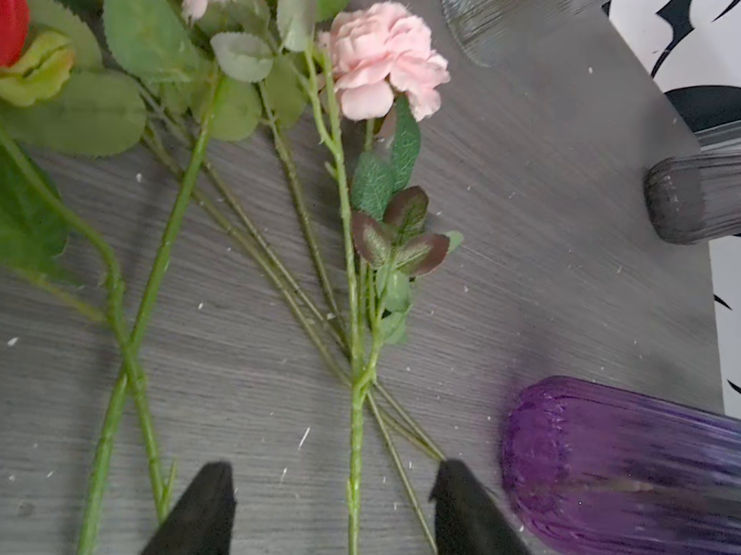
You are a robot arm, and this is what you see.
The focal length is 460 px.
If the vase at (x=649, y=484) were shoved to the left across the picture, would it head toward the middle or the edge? the middle
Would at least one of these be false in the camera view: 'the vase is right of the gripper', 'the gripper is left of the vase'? no
